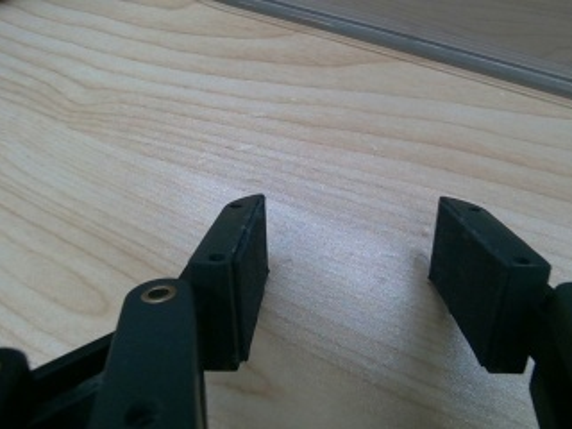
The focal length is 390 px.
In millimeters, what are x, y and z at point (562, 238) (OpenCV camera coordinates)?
(85, 7, 111)

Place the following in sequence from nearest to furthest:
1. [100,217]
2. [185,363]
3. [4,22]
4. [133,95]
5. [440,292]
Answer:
[185,363] → [440,292] → [100,217] → [133,95] → [4,22]

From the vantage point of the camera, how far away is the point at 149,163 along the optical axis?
0.441 feet

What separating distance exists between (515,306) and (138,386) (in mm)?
61

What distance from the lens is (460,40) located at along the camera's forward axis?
0.153 meters

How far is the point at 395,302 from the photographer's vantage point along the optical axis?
0.106m

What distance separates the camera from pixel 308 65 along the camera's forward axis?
0.500 ft

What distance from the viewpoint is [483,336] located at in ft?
0.229

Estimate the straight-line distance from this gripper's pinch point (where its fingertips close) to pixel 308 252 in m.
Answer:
0.013

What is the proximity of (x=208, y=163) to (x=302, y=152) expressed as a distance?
0.032m

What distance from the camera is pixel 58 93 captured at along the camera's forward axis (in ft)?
0.502

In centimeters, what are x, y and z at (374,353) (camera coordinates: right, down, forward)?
(2.3, 3.6, 10.0)

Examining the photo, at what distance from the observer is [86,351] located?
0.222 ft

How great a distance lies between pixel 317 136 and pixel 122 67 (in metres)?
0.084

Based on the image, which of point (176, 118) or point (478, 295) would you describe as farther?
point (176, 118)

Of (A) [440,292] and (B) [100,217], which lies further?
(B) [100,217]

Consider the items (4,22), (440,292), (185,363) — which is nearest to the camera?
(185,363)

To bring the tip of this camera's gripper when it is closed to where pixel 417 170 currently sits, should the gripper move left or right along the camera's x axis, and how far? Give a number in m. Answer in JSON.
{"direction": "right", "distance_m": 0.025}

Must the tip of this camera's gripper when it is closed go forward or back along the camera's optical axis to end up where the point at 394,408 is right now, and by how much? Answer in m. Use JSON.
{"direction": "back", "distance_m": 0.018}

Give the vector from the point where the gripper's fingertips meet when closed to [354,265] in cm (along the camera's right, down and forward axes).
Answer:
(0.2, 0.8, 0.1)

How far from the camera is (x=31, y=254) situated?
0.121 m

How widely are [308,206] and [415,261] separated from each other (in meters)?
0.037

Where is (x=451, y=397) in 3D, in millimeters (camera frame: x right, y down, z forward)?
(41, 46, 93)

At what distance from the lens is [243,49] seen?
15.9cm

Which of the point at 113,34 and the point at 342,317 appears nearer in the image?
the point at 342,317

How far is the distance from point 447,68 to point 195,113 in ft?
0.323

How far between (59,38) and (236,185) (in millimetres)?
109
